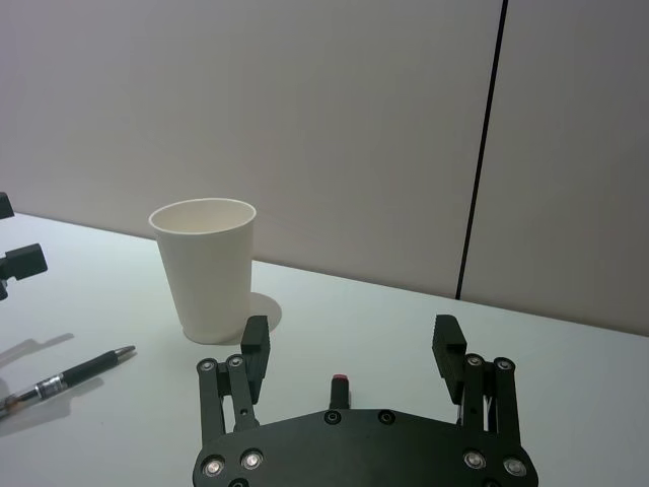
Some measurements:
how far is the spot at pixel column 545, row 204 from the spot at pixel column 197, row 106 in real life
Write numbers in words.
three hundred eighty-nine millimetres

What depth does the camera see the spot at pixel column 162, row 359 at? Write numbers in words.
three hundred thirty-eight millimetres

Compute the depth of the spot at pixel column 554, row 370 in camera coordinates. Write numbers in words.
three hundred thirty-seven millimetres

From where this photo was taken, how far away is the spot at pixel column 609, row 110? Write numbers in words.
three hundred twenty-five millimetres

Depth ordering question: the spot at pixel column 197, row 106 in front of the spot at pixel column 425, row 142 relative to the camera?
no

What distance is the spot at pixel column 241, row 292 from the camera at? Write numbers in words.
three hundred fifty-two millimetres

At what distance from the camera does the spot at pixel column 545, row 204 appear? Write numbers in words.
three hundred seventy-one millimetres

